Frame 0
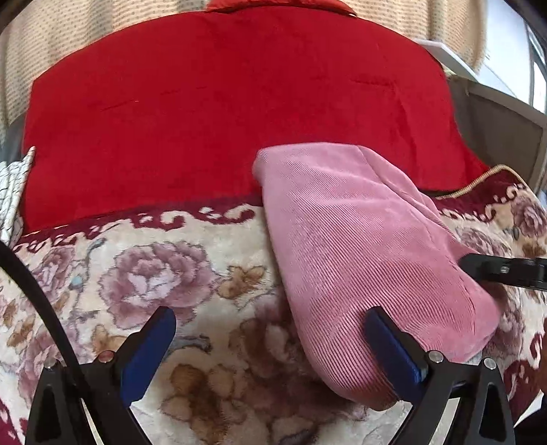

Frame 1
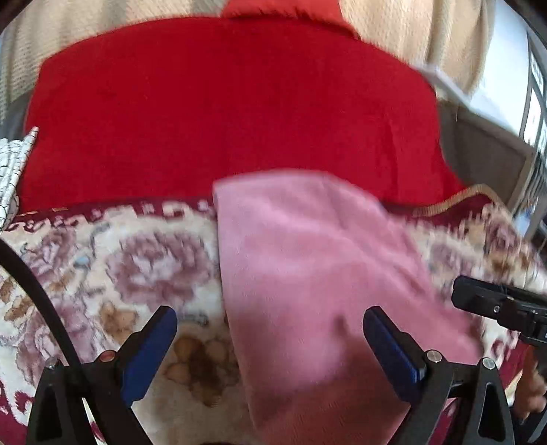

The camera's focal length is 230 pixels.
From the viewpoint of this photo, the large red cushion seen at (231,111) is 17.4 in away.
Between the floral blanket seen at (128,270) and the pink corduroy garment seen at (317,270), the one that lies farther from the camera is the floral blanket.
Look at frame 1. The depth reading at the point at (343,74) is 19.0 in.
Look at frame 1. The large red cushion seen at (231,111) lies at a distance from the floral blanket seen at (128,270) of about 14.8 in.
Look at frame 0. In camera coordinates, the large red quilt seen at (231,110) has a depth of 15.8 in.
